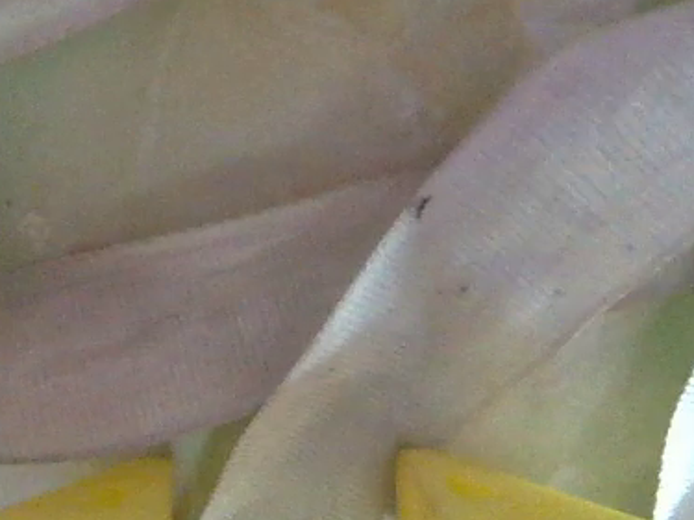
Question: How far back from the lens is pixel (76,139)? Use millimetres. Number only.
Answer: 73

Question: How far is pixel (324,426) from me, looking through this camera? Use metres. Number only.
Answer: 0.091

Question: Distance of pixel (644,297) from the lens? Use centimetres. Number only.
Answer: 8.7

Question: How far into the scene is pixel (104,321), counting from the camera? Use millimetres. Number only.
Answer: 82

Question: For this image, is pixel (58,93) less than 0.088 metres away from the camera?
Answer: yes

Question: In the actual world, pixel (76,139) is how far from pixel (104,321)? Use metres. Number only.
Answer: 0.022

